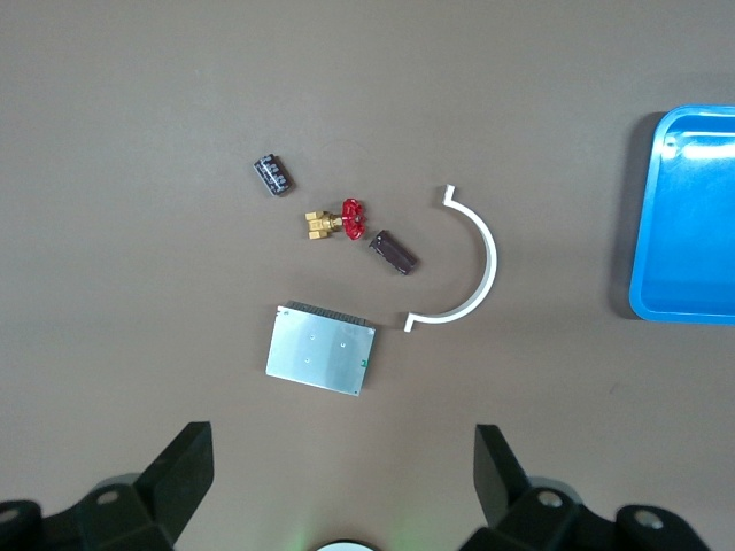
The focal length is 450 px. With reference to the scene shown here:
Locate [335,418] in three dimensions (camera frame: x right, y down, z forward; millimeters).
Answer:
(-51, 201, 647)

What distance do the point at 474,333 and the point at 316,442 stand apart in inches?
11.10

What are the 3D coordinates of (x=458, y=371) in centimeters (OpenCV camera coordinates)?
(12.3, 12.8, 62.5)

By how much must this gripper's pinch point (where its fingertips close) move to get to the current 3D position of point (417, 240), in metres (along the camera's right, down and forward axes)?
(0.072, -0.115, 0.428)

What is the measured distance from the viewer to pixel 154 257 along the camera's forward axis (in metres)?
0.612

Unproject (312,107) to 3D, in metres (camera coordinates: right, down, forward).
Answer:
(-0.074, -0.220, 0.564)

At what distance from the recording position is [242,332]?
24.73 inches

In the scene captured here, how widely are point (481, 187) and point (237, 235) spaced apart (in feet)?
1.085

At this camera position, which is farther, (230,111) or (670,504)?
(670,504)

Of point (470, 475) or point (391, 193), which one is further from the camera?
point (470, 475)

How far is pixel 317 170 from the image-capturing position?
580mm

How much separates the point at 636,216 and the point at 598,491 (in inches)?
15.88

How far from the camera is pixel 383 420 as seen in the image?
64.5cm

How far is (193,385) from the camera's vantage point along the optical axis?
0.647m

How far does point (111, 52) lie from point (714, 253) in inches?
32.19

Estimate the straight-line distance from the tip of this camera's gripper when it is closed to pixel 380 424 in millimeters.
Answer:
504

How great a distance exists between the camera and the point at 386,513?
674 mm

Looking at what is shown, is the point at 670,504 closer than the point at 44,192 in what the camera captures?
No

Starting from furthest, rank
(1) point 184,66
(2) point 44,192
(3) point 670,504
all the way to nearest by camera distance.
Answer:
(3) point 670,504 > (2) point 44,192 > (1) point 184,66

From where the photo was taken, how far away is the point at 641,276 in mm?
554

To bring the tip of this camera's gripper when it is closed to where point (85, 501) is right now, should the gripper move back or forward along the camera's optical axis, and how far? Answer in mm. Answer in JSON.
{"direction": "back", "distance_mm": 62}

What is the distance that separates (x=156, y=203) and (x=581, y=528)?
622 millimetres

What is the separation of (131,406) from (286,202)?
387 mm

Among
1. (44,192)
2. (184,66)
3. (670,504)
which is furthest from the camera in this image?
(670,504)

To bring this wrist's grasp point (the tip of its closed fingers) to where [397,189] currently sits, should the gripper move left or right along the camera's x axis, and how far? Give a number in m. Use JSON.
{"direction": "right", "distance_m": 0.045}

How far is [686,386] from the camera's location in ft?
2.015

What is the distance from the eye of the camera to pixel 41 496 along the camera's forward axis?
0.694 meters
